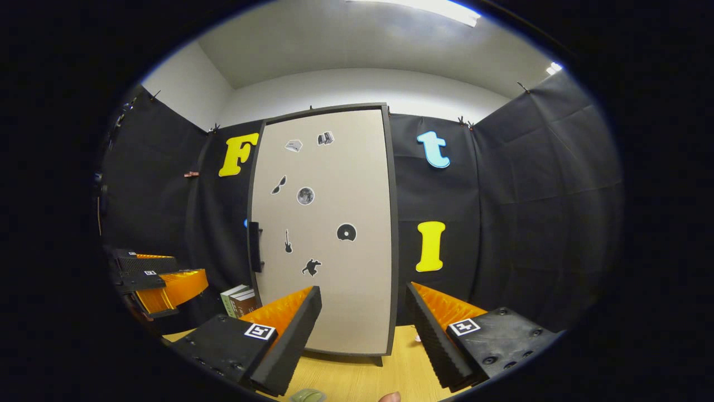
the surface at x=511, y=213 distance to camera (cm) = 63.0
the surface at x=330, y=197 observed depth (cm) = 40.5
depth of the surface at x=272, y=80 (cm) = 102.7
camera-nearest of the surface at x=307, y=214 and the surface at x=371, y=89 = surface at x=307, y=214
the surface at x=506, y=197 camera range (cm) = 67.1
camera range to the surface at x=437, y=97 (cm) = 128.3
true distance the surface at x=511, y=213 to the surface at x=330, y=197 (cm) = 84.3
